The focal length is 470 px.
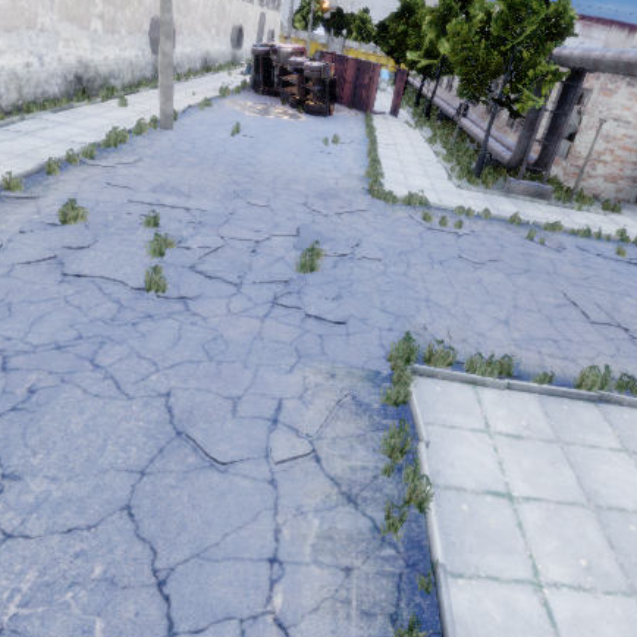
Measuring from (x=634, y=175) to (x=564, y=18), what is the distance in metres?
8.11

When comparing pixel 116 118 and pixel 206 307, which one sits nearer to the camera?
pixel 206 307

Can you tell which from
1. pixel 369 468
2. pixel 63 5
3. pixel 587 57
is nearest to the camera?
pixel 369 468

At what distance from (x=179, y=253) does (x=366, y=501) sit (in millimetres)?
6252

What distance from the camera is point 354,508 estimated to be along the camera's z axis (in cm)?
512

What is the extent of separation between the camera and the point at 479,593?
451 centimetres

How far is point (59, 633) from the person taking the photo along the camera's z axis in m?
3.95

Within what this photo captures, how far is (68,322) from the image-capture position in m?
7.19

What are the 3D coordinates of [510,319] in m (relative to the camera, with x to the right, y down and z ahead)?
(3.84, 0.00, 9.10)

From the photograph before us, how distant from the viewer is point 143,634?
3.99 m

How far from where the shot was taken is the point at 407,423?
6.28m

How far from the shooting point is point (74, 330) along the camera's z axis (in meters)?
7.03

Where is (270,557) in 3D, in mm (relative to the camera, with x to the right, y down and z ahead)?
(-417, 2192, 4600)

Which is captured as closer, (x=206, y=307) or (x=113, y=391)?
(x=113, y=391)

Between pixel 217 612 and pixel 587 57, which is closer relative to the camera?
pixel 217 612

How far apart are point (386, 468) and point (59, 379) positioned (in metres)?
4.15

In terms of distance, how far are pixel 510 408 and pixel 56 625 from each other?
18.6 feet

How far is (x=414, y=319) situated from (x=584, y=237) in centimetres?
933

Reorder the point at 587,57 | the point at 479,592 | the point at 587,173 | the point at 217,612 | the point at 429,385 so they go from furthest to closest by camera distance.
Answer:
the point at 587,173 > the point at 587,57 > the point at 429,385 > the point at 479,592 > the point at 217,612

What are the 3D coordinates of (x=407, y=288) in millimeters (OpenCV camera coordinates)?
(1870, -648, 9607)

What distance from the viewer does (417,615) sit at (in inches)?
169

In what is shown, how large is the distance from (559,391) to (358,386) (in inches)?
126

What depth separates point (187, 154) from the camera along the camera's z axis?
609 inches
